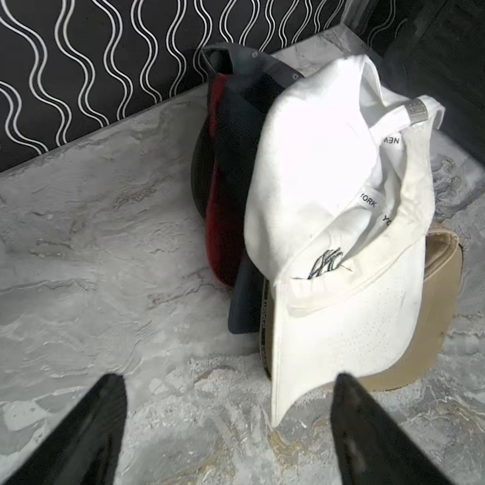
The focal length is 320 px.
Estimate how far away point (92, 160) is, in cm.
37.9
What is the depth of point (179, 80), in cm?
45.3
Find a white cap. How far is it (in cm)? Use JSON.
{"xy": [340, 208], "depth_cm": 20.0}
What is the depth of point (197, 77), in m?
0.471
